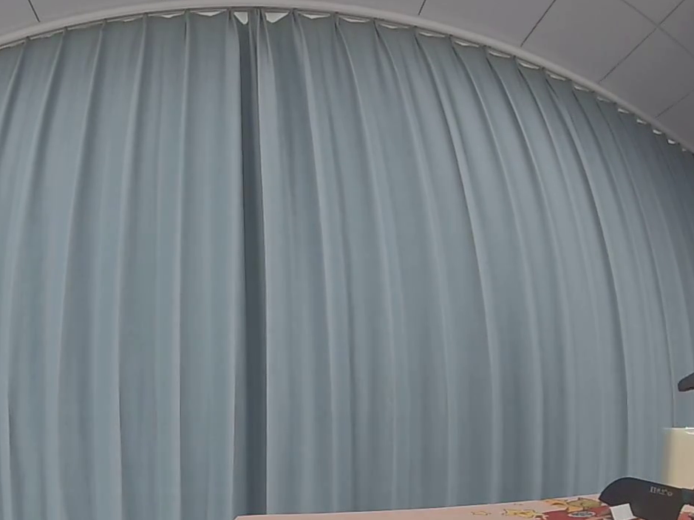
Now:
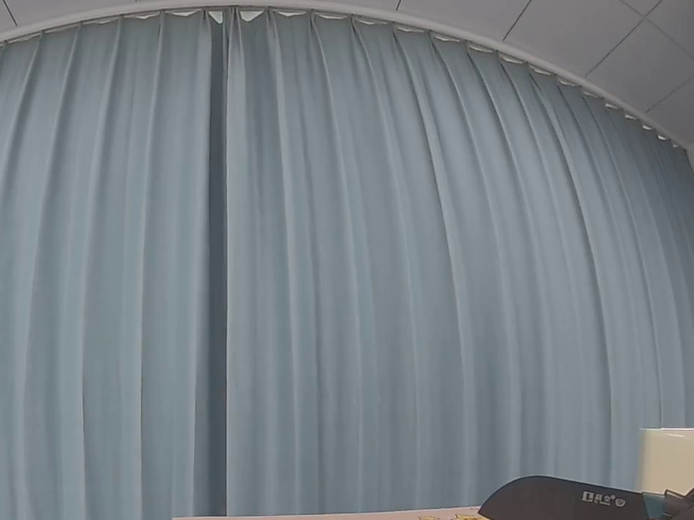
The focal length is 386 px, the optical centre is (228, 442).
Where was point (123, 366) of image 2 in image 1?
[160, 366]
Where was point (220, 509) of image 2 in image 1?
[261, 508]
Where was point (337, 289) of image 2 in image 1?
[370, 291]
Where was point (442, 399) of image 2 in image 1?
[471, 399]
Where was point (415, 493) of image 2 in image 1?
[446, 490]
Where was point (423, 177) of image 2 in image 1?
[449, 182]
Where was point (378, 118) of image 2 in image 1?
[405, 123]
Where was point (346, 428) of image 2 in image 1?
[380, 427]
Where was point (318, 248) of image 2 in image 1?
[351, 250]
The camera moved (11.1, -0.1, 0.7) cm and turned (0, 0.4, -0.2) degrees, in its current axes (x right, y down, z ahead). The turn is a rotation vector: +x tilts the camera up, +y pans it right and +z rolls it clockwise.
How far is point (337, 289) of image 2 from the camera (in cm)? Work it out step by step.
Same point in image 1: (370, 291)
Lens distortion: too large to triangulate
Estimated depth ≈ 118.3 cm
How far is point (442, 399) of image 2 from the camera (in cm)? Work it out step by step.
Same point in image 1: (471, 399)
Lens distortion: too large to triangulate
Estimated depth ≈ 118.3 cm
